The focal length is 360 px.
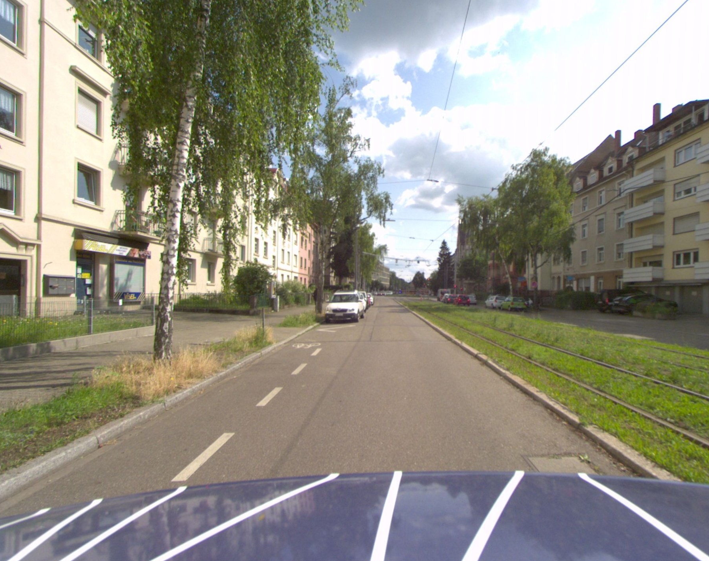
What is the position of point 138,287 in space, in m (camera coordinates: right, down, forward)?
(-11.00, 0.42, 20.32)

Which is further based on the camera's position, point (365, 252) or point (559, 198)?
point (365, 252)

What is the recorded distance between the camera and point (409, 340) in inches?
440

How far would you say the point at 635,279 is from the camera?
2967cm

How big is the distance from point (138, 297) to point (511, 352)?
62.1 feet

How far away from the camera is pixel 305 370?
7.88 m

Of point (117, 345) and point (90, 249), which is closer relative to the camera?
point (117, 345)

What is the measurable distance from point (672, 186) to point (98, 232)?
130 ft

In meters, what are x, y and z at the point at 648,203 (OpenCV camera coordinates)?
(25.70, -6.71, 28.48)

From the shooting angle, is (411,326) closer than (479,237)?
Yes

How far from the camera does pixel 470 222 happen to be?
4119 centimetres

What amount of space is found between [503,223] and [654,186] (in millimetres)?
13145

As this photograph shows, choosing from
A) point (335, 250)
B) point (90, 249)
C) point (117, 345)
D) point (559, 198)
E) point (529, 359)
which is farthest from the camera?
point (335, 250)

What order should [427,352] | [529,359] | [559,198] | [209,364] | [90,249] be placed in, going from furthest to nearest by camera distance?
1. [559,198]
2. [90,249]
3. [427,352]
4. [529,359]
5. [209,364]

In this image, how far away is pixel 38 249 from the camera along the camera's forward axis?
15230 millimetres

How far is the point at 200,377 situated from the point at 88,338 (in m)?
4.71

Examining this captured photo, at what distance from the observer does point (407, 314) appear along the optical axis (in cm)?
2359

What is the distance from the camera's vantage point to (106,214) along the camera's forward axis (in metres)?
18.4

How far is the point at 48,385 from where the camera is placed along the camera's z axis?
649cm

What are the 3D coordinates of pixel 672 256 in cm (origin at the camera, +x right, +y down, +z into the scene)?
(2655, -199, 2678)

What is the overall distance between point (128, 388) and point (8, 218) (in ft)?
41.8

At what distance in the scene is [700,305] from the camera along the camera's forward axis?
24338 mm

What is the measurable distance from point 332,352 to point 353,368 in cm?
213
